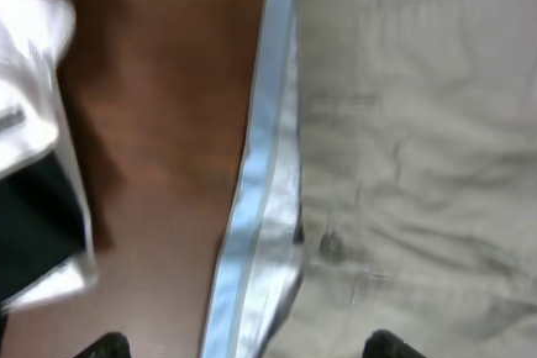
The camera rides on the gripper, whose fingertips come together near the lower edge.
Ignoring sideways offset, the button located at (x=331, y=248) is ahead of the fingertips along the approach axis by 15 cm.
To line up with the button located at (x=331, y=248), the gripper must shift right.
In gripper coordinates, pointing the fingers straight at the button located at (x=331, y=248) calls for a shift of 5 cm right and 6 cm down.
